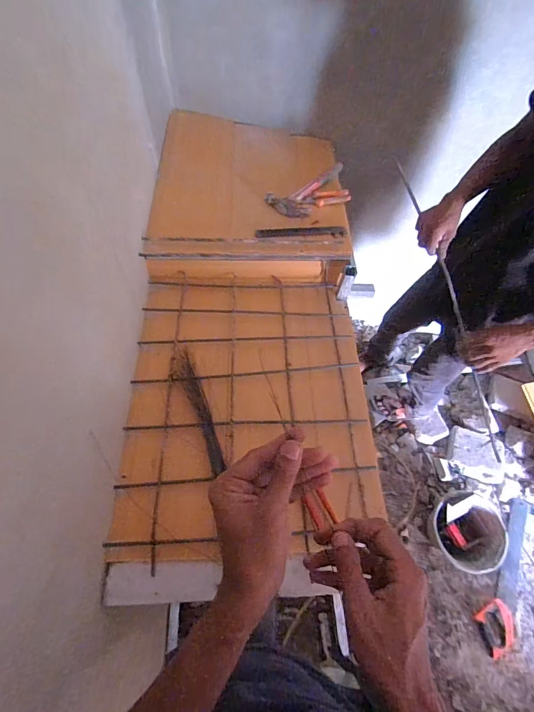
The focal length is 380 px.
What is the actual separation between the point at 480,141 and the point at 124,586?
4.817 ft

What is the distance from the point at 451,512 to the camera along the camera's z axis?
4.386 feet

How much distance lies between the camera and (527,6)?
89.6 centimetres

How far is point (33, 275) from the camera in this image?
47.0cm

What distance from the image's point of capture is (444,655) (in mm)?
1268

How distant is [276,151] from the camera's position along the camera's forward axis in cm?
121.7

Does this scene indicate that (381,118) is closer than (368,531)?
No

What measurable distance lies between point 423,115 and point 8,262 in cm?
127.7

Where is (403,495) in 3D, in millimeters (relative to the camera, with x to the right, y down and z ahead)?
(551, 561, 1523)

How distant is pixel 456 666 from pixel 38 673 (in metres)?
1.364

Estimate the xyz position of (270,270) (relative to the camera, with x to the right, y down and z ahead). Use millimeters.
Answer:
(11, -240, 1066)

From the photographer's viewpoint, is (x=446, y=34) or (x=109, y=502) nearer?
(x=109, y=502)

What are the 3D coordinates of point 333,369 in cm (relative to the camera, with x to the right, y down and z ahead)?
(15.9, 3.4, 91.0)

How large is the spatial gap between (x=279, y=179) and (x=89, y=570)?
107.2 cm

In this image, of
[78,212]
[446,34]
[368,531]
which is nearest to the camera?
[368,531]

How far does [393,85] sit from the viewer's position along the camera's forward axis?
117.5 centimetres

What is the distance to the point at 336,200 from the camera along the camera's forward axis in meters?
1.100

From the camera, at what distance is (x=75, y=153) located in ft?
1.990

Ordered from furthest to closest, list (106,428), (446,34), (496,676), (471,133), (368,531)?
1. (496,676)
2. (471,133)
3. (446,34)
4. (106,428)
5. (368,531)

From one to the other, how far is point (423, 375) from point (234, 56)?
1196 mm

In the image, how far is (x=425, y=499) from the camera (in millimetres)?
1497

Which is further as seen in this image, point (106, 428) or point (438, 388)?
point (438, 388)

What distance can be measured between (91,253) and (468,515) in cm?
144.9
